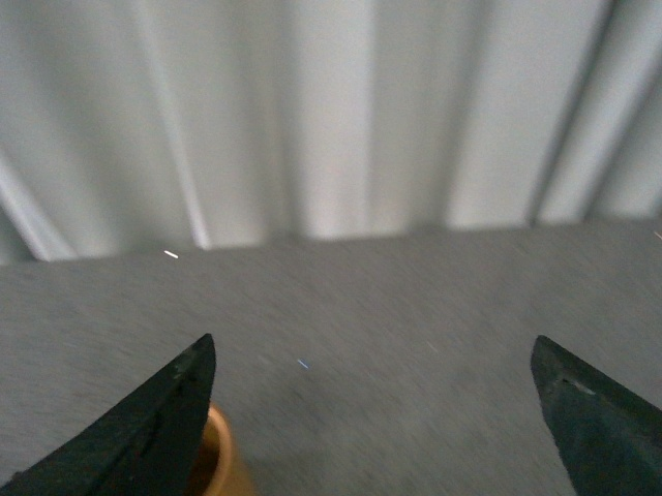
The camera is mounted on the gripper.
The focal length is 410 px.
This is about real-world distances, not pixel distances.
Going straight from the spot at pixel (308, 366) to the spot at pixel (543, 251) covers 347 millimetres.
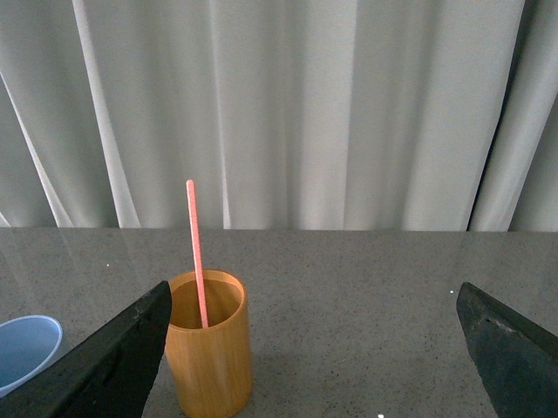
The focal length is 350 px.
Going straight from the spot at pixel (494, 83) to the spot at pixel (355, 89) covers 208 millimetres.
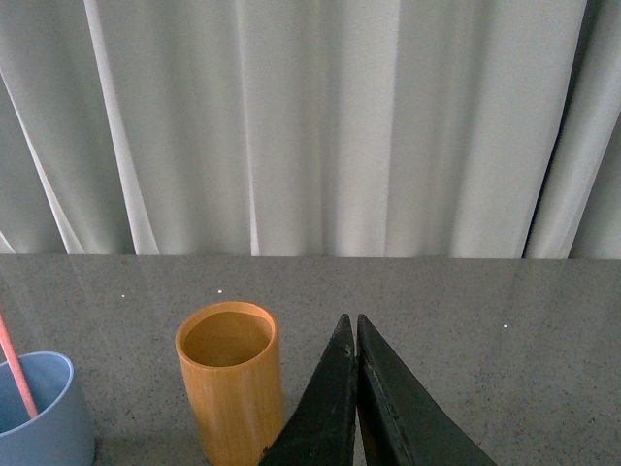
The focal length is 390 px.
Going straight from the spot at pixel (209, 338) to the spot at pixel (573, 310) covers 488 millimetres.
